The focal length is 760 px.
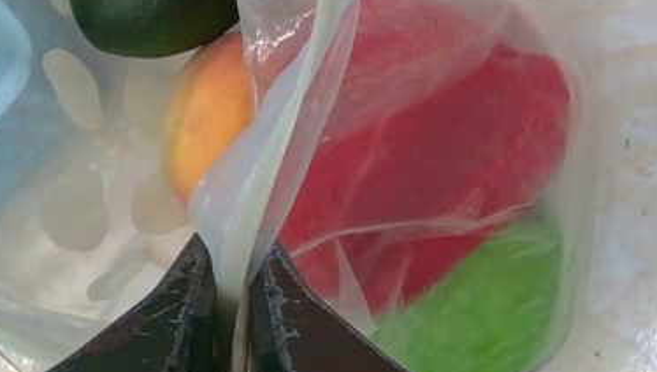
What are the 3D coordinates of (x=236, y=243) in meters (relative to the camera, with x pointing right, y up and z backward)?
(-0.015, -0.009, -0.122)

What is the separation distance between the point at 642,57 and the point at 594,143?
38 mm

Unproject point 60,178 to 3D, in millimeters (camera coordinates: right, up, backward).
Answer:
(-120, 3, -330)

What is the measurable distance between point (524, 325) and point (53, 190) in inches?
8.08

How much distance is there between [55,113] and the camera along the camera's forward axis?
30.1 centimetres

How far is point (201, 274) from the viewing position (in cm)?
11.6

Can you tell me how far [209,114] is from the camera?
24.3 centimetres

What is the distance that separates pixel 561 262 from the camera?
0.991 feet

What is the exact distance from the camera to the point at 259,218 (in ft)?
0.411

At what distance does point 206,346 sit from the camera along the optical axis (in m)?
0.109

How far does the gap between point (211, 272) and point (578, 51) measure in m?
0.230

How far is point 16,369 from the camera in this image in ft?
1.134

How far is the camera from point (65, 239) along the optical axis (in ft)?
1.110

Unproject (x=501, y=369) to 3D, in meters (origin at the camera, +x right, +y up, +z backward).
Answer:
(0.063, -0.068, -0.295)

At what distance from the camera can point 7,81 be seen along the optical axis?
0.264 meters
